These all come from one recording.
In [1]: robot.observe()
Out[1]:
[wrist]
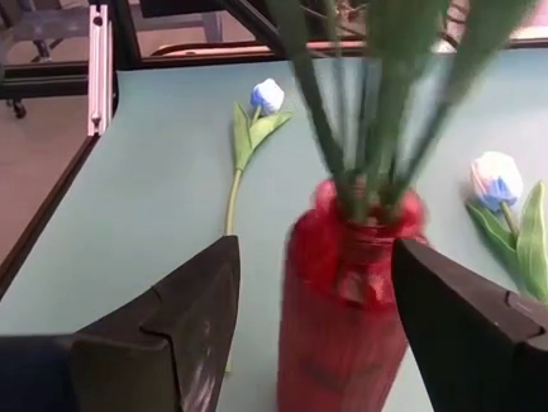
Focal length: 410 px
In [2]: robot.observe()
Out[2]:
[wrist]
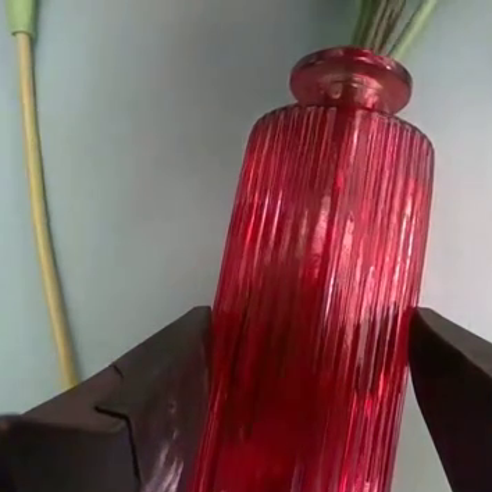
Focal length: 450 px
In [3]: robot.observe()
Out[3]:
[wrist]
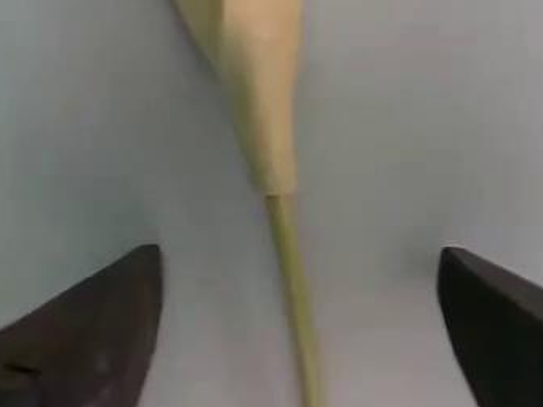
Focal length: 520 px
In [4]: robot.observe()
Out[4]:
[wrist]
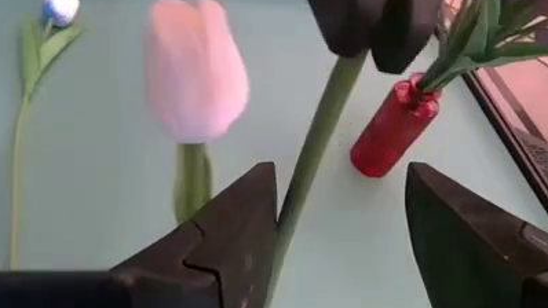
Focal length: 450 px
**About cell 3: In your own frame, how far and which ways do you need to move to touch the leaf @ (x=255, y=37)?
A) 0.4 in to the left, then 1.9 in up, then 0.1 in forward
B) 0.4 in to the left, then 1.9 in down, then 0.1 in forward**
A)

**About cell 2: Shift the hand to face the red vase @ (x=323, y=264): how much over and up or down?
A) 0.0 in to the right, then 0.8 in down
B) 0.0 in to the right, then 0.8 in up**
B)

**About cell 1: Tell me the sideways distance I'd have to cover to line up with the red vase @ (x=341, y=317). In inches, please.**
0.3 in to the right

